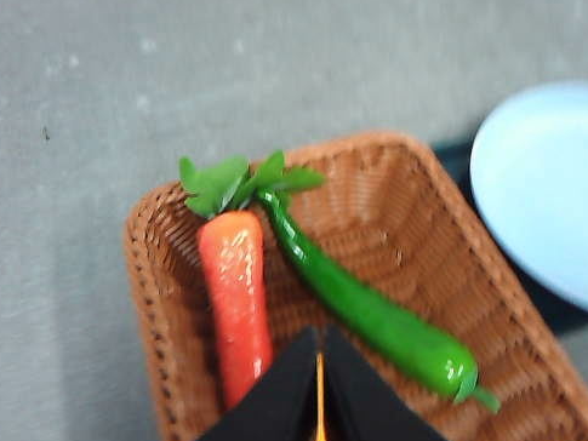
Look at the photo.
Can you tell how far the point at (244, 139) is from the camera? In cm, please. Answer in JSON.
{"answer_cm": 44.9}

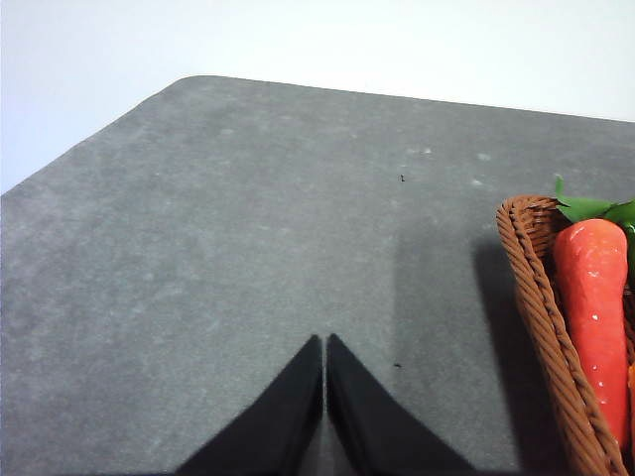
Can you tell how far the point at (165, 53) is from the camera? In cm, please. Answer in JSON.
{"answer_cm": 72.9}

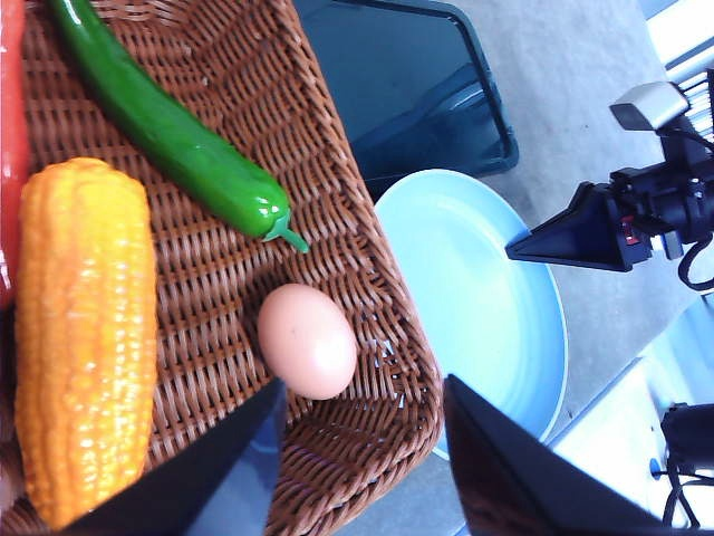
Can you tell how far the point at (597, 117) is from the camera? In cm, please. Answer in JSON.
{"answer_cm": 63.8}

